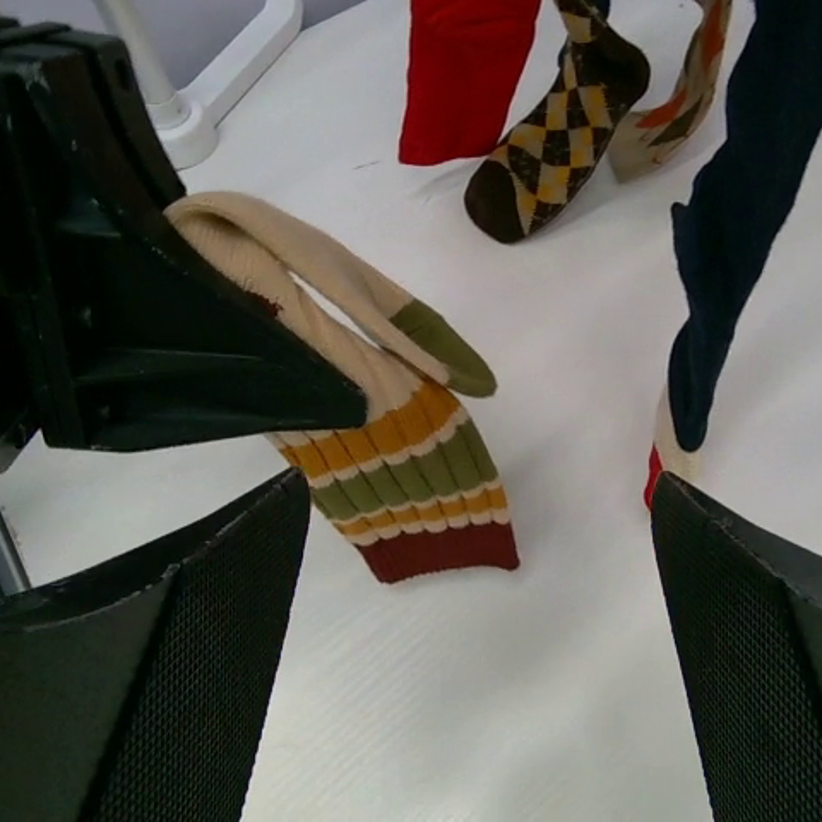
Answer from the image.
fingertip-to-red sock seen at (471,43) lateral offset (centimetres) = left by 0.9
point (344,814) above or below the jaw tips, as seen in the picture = below
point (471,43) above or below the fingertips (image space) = above
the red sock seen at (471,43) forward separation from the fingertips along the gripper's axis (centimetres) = 31.5
